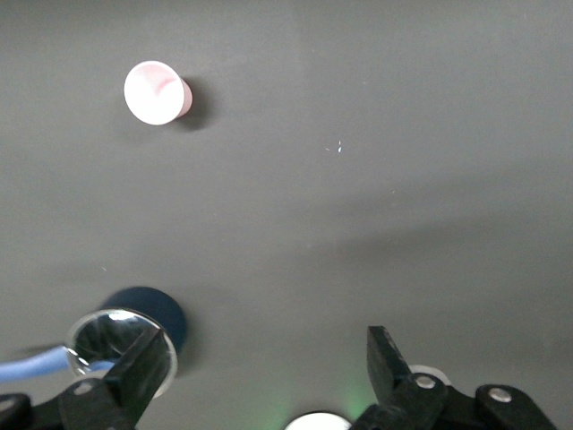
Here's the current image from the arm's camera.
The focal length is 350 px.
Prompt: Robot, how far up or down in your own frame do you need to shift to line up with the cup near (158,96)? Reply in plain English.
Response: Estimate: 20.8 cm up.

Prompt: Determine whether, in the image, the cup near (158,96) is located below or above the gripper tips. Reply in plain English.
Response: In the image, the cup near (158,96) is above the gripper tips.

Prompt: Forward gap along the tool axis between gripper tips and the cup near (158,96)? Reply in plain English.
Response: Close to 34.9 cm.

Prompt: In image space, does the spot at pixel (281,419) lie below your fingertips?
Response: Yes.

